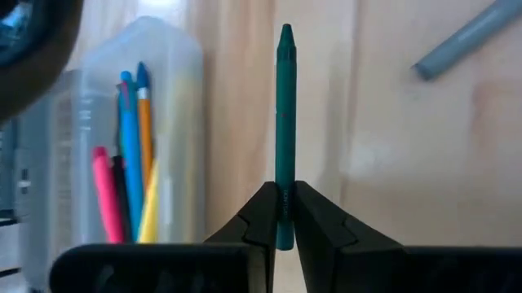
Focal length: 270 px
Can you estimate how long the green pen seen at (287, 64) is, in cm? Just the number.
8.2

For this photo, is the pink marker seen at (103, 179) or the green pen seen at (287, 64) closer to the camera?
green pen

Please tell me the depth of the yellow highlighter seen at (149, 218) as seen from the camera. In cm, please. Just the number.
15.8

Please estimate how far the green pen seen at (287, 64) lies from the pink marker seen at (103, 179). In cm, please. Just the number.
17.4

